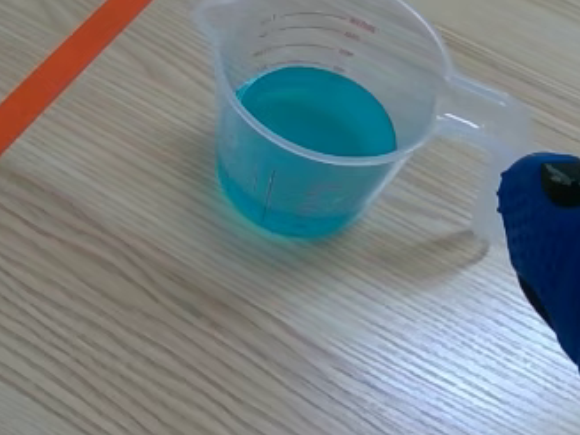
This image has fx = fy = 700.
Input: How far does the camera sit from the spot at pixel x=233, y=322?
Output: 298 mm.
Input: How far does the camera sit from the blue cup at x=316, y=119?
Output: 315 mm.
Input: How far does the camera sit from the spot at pixel x=240, y=178?
Output: 287 mm.
Input: How far does the camera sit from the spot at pixel x=149, y=377?
Output: 284 mm.
Input: How far does the camera sit from the spot at pixel x=227, y=173?
Output: 297 mm.
Input: How far does the camera sit from the spot at pixel x=531, y=224?
Output: 107 mm.
